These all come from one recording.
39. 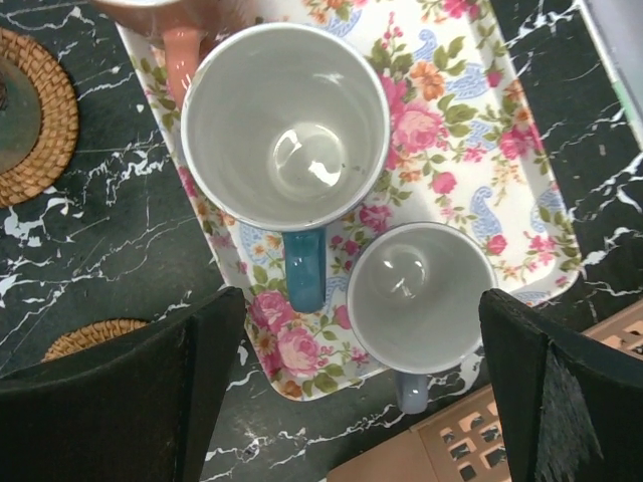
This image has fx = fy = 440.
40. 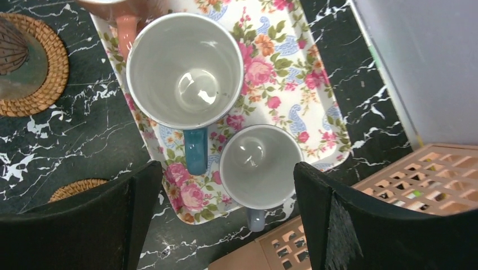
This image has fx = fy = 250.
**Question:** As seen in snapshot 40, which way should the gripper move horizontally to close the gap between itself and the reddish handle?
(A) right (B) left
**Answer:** (B) left

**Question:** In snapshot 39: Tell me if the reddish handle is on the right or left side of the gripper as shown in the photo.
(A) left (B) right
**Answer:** (A) left

